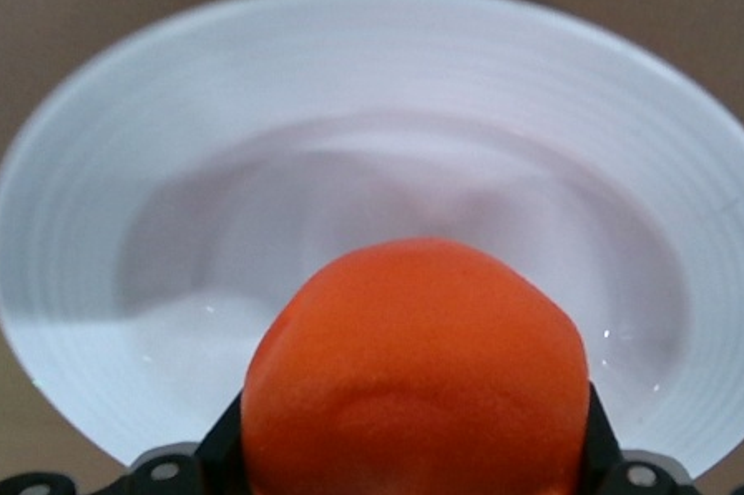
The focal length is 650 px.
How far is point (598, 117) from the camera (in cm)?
14.5
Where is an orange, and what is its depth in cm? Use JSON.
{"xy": [417, 386], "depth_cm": 11.1}
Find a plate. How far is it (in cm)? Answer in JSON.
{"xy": [269, 132], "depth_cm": 15.3}
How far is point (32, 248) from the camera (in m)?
0.16
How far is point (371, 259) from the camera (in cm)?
13.3
